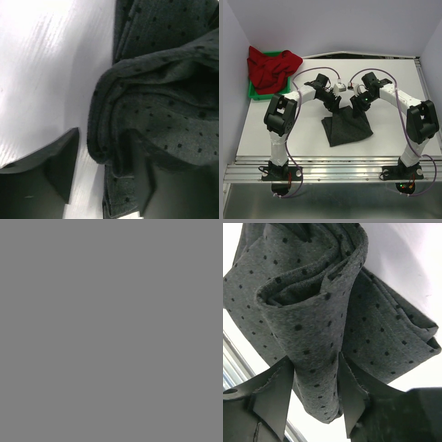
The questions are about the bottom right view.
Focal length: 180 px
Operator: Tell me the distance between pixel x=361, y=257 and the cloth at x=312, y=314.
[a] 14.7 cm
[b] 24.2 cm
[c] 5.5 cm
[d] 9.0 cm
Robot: c
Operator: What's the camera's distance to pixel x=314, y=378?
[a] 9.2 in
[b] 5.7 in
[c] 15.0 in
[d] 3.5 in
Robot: b
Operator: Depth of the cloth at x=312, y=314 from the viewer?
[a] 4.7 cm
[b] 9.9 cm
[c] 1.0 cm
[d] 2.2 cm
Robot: b
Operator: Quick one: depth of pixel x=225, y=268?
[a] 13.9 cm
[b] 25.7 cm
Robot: b
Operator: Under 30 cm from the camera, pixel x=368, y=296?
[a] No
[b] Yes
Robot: b
